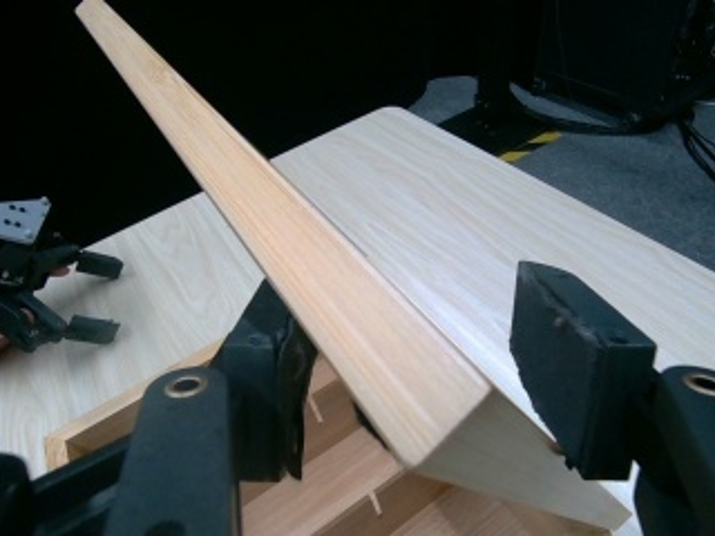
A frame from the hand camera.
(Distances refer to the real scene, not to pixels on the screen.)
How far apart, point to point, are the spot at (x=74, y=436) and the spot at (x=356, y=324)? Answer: I'd say 31.1 cm.
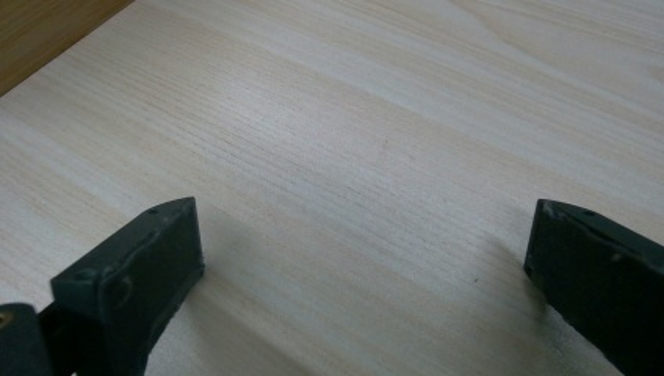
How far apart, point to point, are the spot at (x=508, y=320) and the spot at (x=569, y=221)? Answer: I'd say 3.5 cm.
